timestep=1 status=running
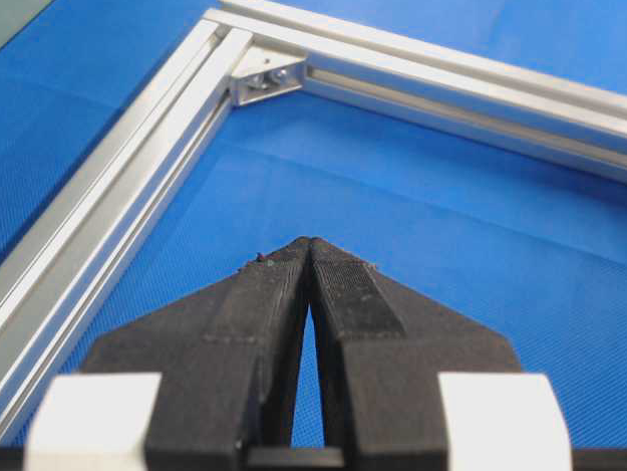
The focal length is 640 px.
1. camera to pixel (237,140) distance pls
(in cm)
Roughly 31.3 cm
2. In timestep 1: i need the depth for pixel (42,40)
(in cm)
Roughly 34.9 cm
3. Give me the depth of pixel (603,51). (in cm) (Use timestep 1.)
Roughly 37.8 cm
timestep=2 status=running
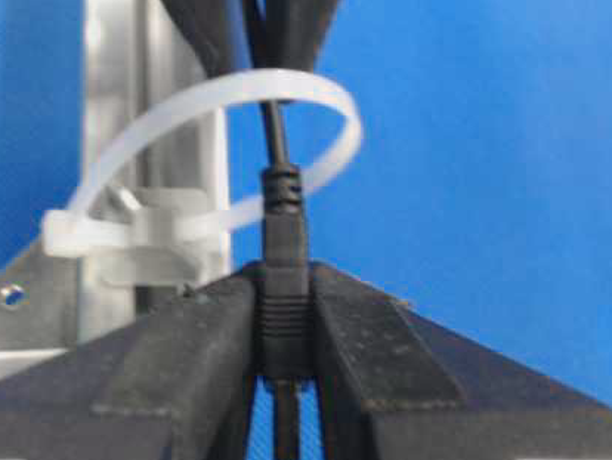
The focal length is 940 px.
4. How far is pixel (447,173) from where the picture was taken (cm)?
Roughly 23.3 cm
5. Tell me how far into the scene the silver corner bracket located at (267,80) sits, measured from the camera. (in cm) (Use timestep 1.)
Roughly 32.5 cm
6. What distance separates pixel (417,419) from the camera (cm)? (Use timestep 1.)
Roughly 6.4 cm
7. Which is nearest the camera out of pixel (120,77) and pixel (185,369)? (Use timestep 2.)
Pixel (185,369)
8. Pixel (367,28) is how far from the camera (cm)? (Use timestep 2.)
Roughly 24.8 cm
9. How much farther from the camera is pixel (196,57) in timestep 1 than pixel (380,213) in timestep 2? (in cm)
9.1 cm
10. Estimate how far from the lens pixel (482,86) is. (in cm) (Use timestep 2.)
Roughly 24.6 cm
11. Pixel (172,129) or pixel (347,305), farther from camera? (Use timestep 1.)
Pixel (172,129)
